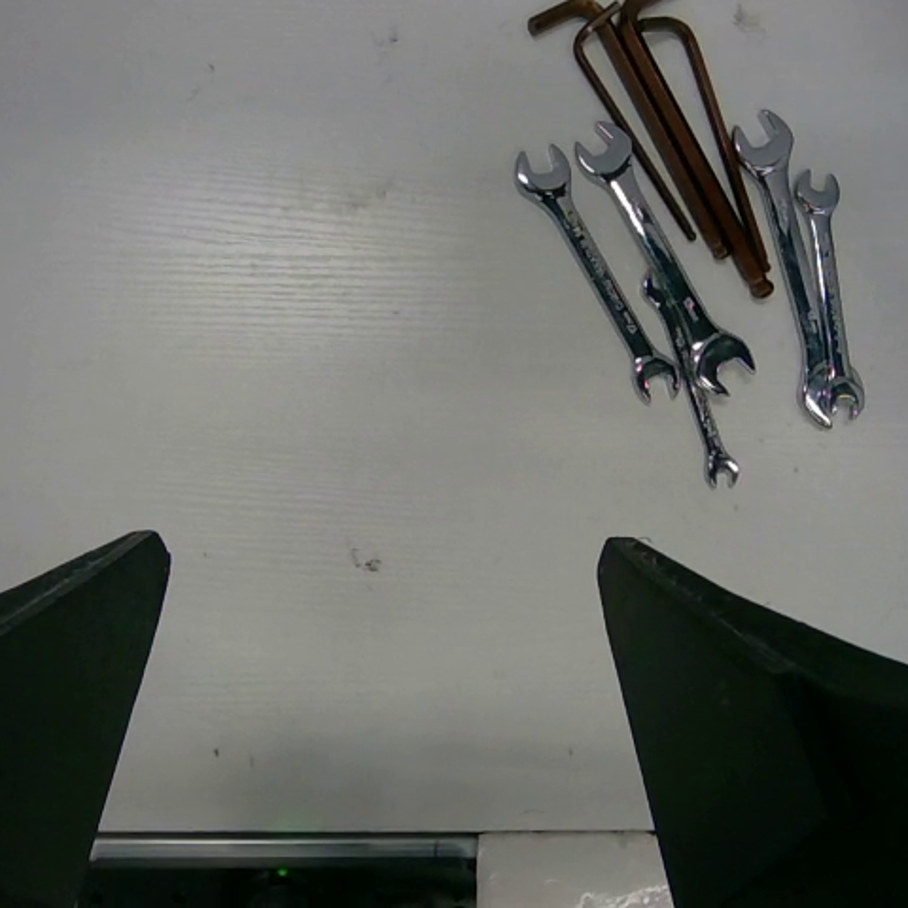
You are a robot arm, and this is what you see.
In which lateral direction, left or right, does the silver open-ended wrench at x=712, y=349 sit relative to the gripper? Tell me briefly.
Answer:
Right, judging by the image.
Tell me the distance from the camera to the silver open-ended wrench at x=712, y=349. Use inches. Tell me briefly.
Answer:
Depth: 15.2 inches.
